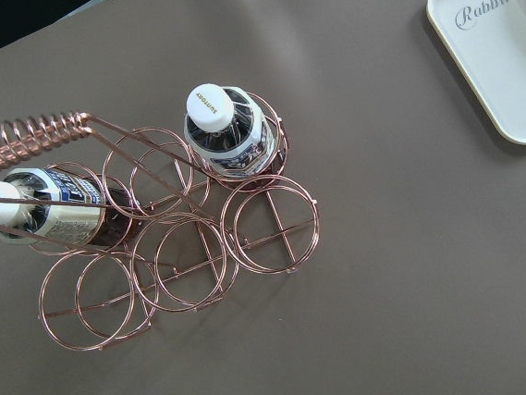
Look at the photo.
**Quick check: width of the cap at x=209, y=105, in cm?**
Approximately 2.9 cm

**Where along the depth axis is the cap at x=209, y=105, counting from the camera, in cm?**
Approximately 29.4 cm

